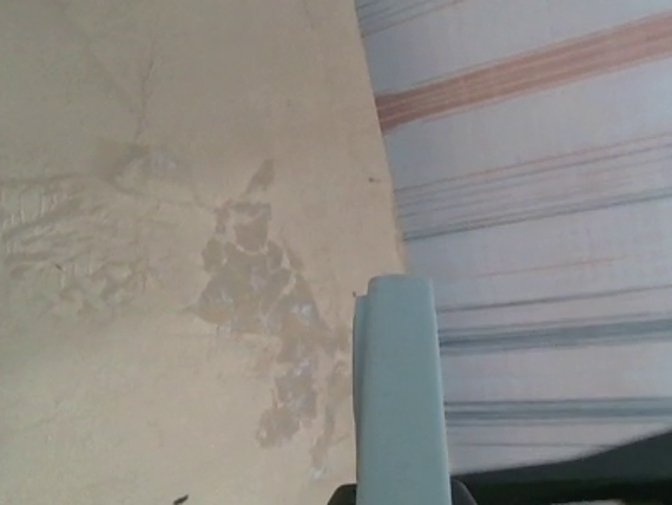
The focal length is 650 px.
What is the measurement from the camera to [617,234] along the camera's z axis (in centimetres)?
52.1

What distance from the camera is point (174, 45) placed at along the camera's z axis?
1.194 feet

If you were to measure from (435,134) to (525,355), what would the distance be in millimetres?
217

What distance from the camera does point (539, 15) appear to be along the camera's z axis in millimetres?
522

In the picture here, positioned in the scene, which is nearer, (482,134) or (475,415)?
(482,134)

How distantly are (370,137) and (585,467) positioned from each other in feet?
1.296

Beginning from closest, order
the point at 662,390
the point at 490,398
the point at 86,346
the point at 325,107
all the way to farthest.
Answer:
the point at 86,346, the point at 325,107, the point at 662,390, the point at 490,398

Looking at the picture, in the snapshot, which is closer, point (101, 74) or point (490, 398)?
point (101, 74)

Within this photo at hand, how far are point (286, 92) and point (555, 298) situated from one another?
29.2 centimetres

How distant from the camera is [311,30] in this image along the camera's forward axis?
1.556 feet

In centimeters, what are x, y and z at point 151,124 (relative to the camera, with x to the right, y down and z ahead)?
(-9.3, -6.5, 34.3)

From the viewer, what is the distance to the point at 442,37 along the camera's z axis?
22.39 inches

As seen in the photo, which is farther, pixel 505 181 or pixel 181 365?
pixel 505 181

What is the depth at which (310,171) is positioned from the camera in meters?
0.451

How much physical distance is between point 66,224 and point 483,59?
38.5 centimetres

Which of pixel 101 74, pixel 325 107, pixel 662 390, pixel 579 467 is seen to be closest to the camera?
pixel 579 467

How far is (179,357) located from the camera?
0.336 metres

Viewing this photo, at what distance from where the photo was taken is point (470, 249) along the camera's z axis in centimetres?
59.2

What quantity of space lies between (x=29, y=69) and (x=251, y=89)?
14.6 cm

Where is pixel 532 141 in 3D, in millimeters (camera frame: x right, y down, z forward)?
(166, -94, 544)

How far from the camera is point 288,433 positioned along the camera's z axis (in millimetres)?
395

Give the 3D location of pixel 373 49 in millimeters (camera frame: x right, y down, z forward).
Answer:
(35, -185, 605)

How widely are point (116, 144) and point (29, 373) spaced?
0.377 ft
